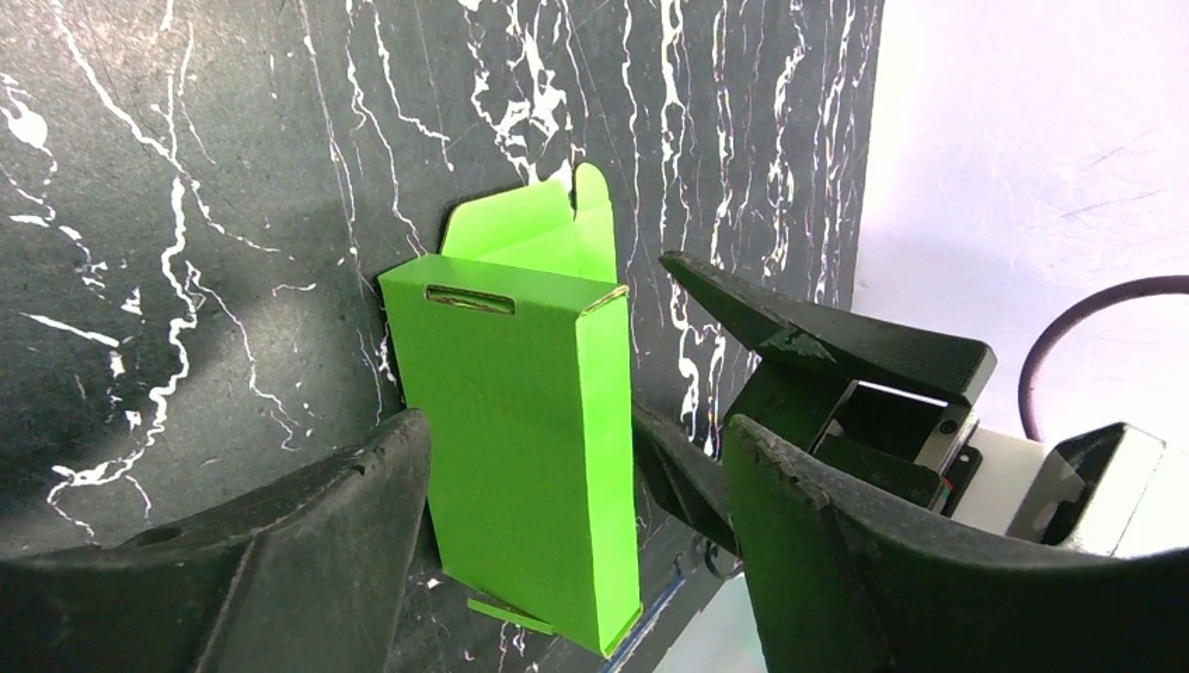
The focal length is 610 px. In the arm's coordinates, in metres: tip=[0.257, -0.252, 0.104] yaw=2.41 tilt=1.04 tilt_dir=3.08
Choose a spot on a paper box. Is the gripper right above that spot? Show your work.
Paper box: at (505, 307)
Going straight down, the gripper lands at: (361, 346)
Offset right in the image ≈ 0.012 m
Offset up in the image ≈ 0.019 m
Image right, in the arm's axes = (cos(yaw), sin(yaw)) = (cos(2.41), sin(2.41)) = (-0.744, 0.668)
Image up, in the arm's axes = (-sin(yaw), cos(yaw)) = (-0.668, -0.744)
Move = offset right * image right + offset up * image up = 0.012 * (-0.744, 0.668) + 0.019 * (-0.668, -0.744) = (-0.022, -0.006) m
New position = tip + move = (0.257, -0.252) + (-0.022, -0.006) = (0.235, -0.258) m
Length of the move = sqrt((-0.022)^2 + (-0.006)^2) = 0.023 m
Lined up (within 0.02 m)? 0.023 >= 0.02, so no
